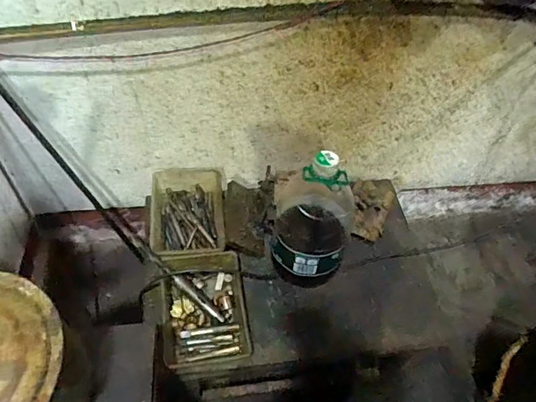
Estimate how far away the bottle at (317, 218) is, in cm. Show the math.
Edge pixels: (321, 150), (310, 287)
Physical size ~ 30.1 cm
Apparent size = sqrt((321 - 310)**2 + (287 - 150)**2) = 137 px
Focal length ~ 450 px
Distance = focal length * physical size / apparent size = 450 * 30.1 / 137 = 98.9 cm
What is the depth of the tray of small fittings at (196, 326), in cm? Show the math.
Edge pixels: (204, 253), (204, 365)
Physical size ~ 24.9 cm
Apparent size = 365 - 253 = 112 px
Distance = focal length * physical size / apparent size = 450 * 24.9 / 112 = 100.0 cm
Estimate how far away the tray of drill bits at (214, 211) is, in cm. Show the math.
Edge pixels: (188, 168), (188, 253)
Physical size ~ 21.5 cm
Apparent size = 253 - 168 = 85 px
Distance = focal length * physical size / apparent size = 450 * 21.5 / 85 = 113.8 cm
